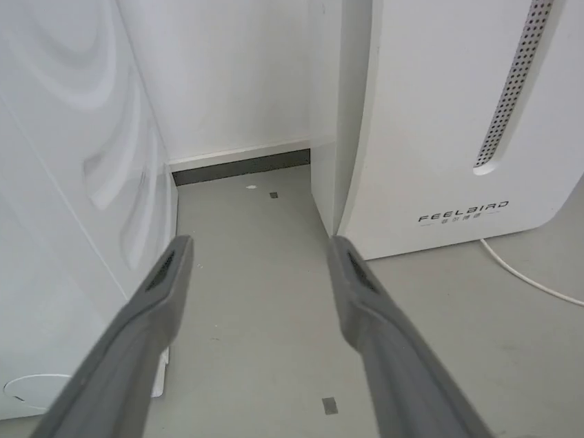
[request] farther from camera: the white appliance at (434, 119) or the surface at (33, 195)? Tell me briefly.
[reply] The white appliance at (434, 119) is further.
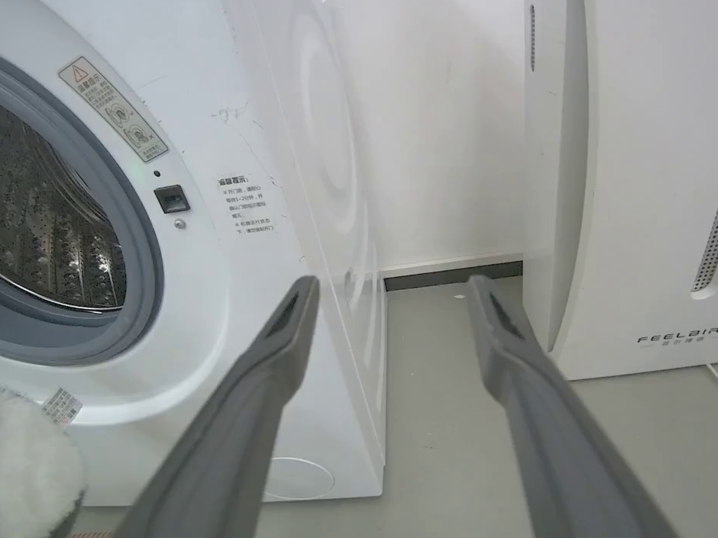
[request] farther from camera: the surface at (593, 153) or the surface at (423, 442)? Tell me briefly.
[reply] The surface at (423, 442) is further.
